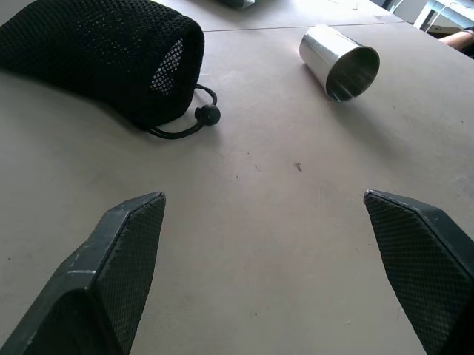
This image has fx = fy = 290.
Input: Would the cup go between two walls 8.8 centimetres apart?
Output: yep
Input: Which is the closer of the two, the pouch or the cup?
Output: the pouch
